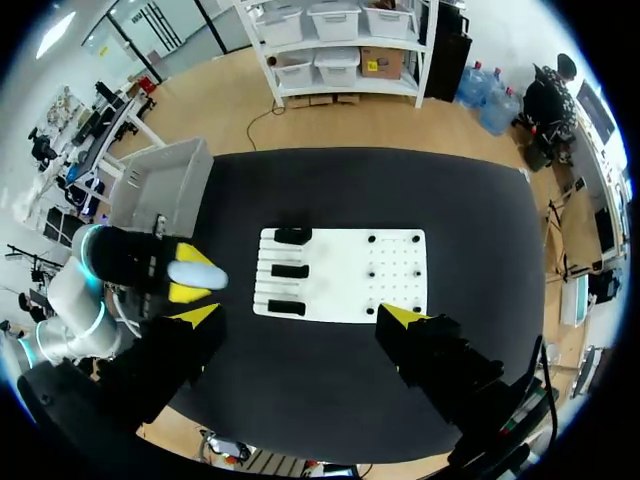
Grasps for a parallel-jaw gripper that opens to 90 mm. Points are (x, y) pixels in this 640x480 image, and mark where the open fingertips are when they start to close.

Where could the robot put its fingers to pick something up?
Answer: [[289, 294], [289, 319]]

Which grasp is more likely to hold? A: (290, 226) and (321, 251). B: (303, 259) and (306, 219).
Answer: B

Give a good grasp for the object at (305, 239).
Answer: [[294, 251], [296, 226]]

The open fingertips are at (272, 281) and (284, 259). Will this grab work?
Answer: Yes

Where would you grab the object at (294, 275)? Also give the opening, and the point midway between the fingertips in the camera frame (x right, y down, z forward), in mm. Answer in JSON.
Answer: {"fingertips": [[291, 284], [293, 261]], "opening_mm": 40, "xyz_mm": [-24, 66, 347]}

